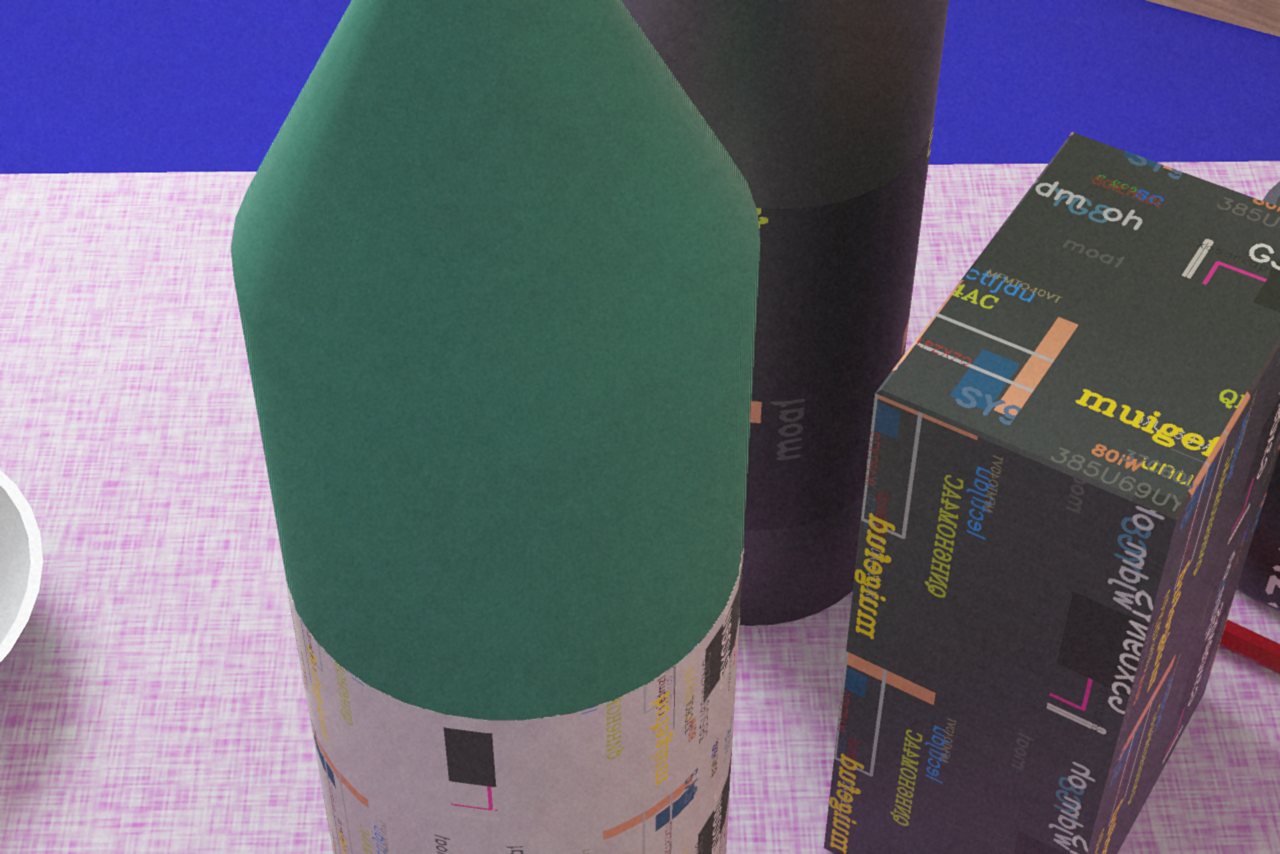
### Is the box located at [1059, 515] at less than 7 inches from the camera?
no

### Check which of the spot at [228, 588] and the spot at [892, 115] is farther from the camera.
the spot at [228, 588]

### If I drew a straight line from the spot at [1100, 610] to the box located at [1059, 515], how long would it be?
1.0 inches

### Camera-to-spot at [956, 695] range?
19.4 inches

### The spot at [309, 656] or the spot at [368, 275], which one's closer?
the spot at [368, 275]

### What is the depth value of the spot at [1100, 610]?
17.7 inches

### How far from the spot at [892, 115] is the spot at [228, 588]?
9.4 inches

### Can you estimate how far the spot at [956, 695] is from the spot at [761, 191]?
4.7 inches

